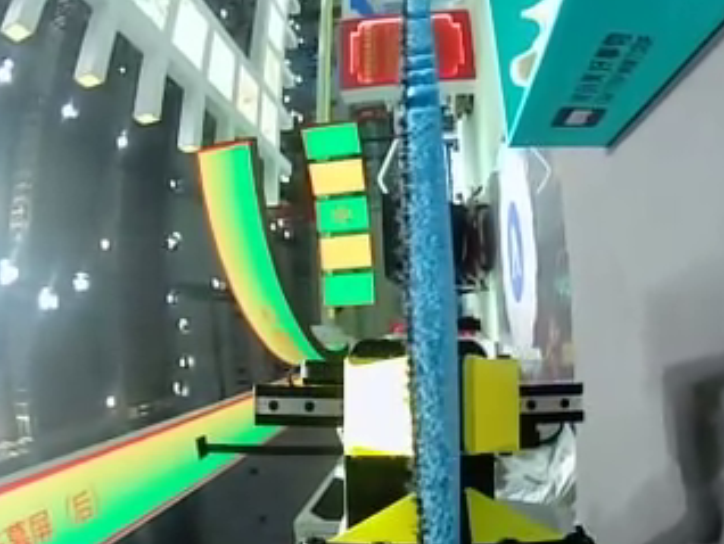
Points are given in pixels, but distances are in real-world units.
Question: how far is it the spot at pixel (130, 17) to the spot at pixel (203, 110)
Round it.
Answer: 2.2 metres.

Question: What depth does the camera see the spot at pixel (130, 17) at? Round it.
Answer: 6.0 metres.

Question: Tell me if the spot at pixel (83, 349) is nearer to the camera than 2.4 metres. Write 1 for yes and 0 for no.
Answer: 0

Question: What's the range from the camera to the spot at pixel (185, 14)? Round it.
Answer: 7.2 metres.

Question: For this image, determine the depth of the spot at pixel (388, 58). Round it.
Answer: 7.4 metres.

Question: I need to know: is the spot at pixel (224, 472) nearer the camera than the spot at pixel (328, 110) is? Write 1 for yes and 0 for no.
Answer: 1

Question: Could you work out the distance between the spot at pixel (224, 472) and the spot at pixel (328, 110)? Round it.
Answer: 6.5 metres.

